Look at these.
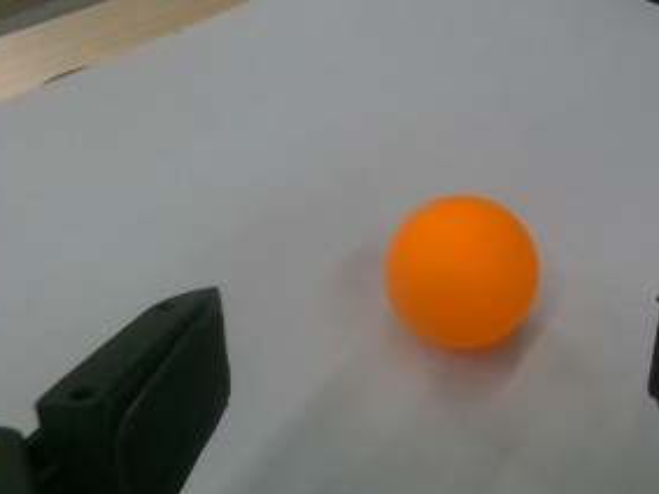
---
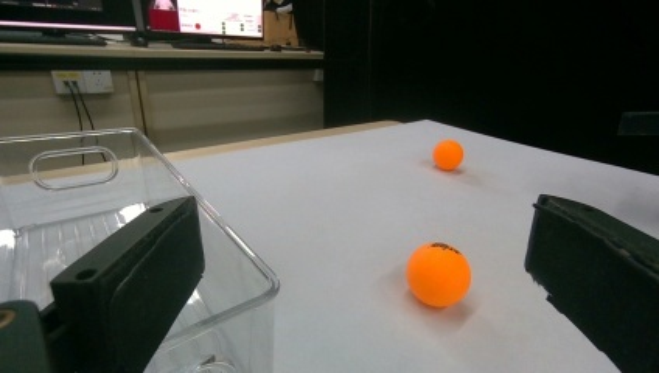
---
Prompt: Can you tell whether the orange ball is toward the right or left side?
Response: right

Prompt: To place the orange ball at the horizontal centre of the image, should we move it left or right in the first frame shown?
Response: left

